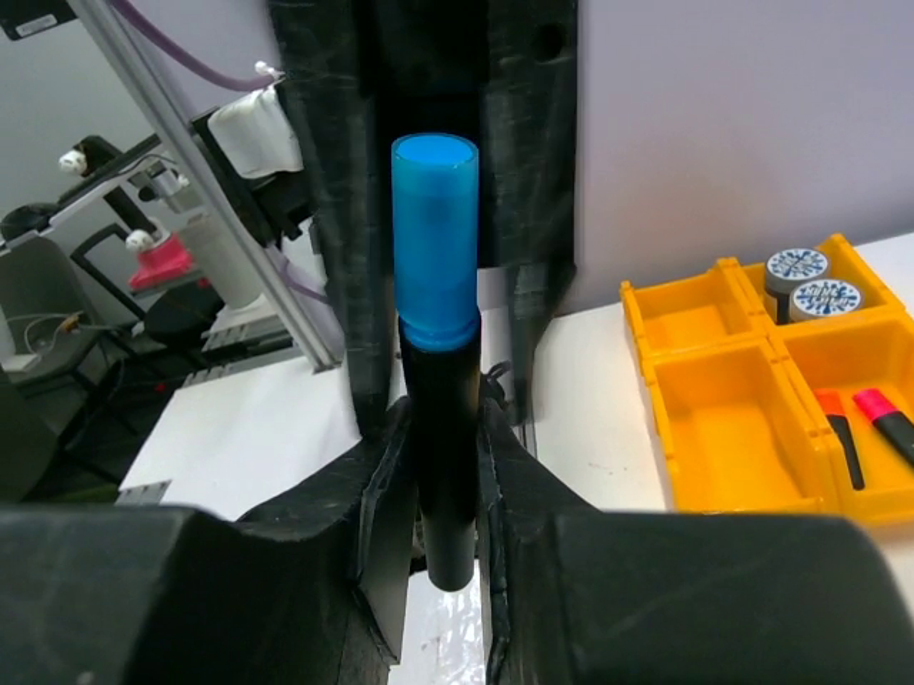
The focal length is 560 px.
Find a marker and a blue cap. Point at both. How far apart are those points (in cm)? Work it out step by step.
Marker: pixel (883, 414), depth: about 50.3 cm
Blue cap: pixel (436, 164), depth: about 9.1 cm
Difference across the image: about 39.3 cm
Depth difference = 50.3 - 9.1 = 41.2 cm
Distance = sqrt(difference across the image^2 + depth difference^2) = sqrt(39.3^2 + 41.2^2) = 56.9 cm
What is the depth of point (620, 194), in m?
0.73
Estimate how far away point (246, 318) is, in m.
1.08
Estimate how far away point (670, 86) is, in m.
0.64
